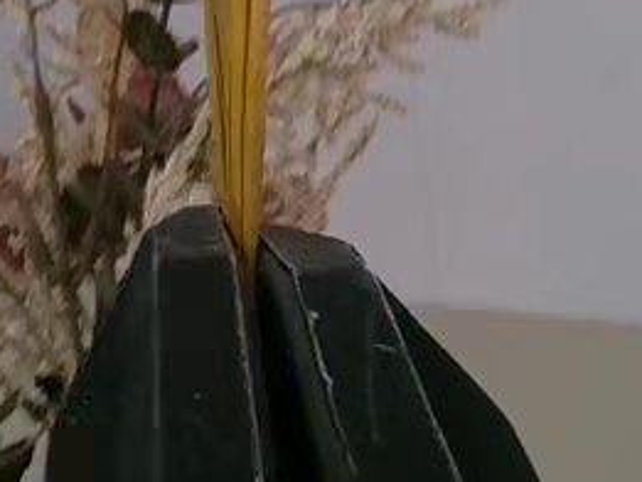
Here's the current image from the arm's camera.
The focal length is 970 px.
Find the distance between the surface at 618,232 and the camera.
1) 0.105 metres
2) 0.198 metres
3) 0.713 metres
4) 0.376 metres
3) 0.713 metres
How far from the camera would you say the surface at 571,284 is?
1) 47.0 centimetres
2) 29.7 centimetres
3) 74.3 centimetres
3) 74.3 centimetres
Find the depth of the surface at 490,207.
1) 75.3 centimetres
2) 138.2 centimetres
1) 75.3 centimetres
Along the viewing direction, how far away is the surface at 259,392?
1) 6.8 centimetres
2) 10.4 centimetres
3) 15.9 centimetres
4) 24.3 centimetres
1) 6.8 centimetres
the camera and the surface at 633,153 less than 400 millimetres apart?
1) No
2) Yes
1) No
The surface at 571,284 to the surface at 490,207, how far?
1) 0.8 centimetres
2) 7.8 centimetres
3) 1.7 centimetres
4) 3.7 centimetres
2) 7.8 centimetres
